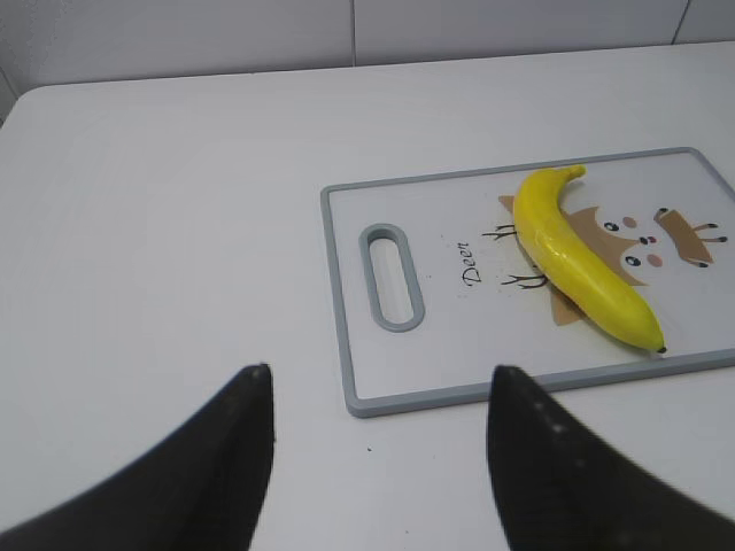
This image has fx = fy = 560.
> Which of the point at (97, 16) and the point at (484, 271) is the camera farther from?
the point at (97, 16)
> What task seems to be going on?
Picking or placing a banana on a board.
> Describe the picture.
A yellow banana lies on a white cutting board with a gray rim and a deer drawing, on a white table, with two dark gripper fingers in the foreground.
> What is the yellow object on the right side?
It is a banana.
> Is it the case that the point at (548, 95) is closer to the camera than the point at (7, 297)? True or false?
false
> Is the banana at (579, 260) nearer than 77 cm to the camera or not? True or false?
true
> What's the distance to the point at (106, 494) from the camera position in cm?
7.2 cm
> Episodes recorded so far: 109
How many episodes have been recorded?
109 episodes
